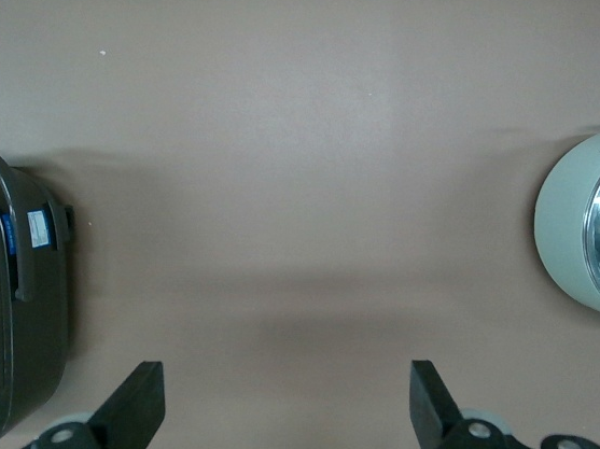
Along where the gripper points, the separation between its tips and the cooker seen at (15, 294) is 29.5 cm.
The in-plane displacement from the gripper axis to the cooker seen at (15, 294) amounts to 32.6 cm to the left and 5.6 cm down.
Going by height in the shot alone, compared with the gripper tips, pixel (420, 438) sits lower.
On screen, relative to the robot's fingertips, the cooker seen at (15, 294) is higher.
